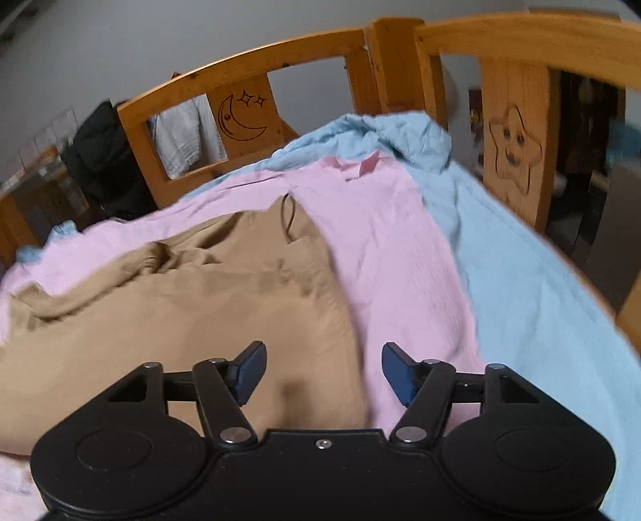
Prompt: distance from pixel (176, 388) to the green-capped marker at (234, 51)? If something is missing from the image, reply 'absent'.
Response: absent

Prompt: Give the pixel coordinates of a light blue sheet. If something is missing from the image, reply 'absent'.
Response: (528, 289)

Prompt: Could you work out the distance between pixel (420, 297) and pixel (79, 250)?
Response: 61.5 centimeters

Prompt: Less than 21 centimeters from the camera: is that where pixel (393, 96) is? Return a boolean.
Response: false

